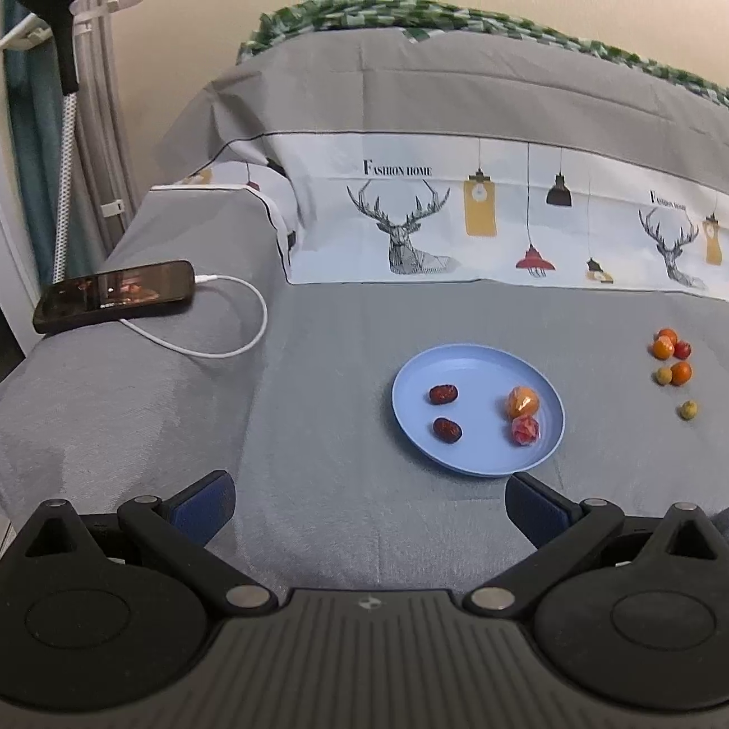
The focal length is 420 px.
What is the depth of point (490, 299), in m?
0.642
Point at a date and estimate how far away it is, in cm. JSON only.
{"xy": [446, 429], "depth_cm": 42.6}
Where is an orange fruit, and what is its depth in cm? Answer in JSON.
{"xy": [682, 373], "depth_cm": 48.8}
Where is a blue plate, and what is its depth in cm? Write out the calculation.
Location: (483, 373)
Edges: (393, 382), (561, 438)
Apparent span = sqrt((561 - 393)^2 + (438 - 382)^2) = 177 px
Actual span: about 19.8 cm
Depth = focal length * actual span / apparent span = 420 * 19.8 / 177 = 47.0 cm
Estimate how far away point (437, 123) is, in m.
0.658
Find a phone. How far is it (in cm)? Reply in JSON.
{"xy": [156, 289], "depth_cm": 33.8}
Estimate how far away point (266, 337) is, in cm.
52.8
